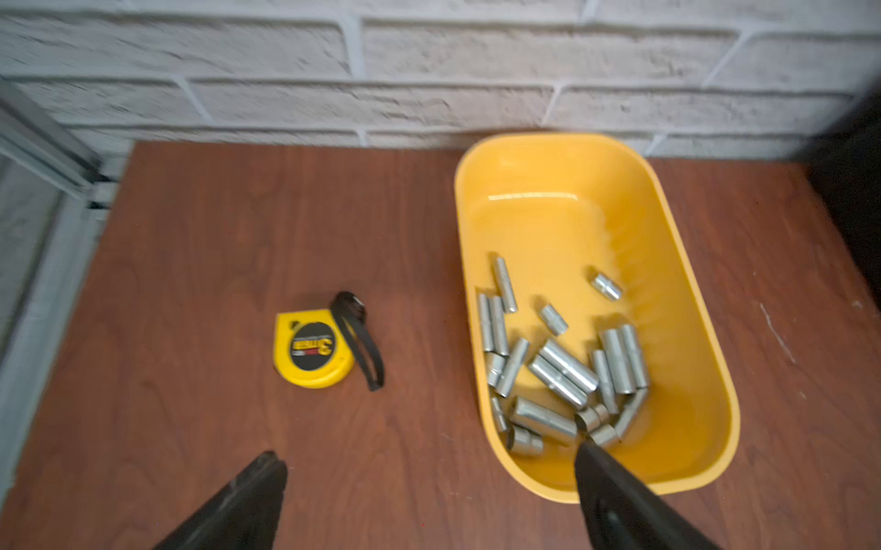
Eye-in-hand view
The long slim socket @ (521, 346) is the target; the vertical direction the shallow yellow plastic storage box @ (561, 203) needs to travel in the image is down.
In the image, the sideways direction away from the long slim socket for the gripper is left.
In the image, the sideways direction toward the shallow yellow plastic storage box @ (561, 203) for the gripper is right.
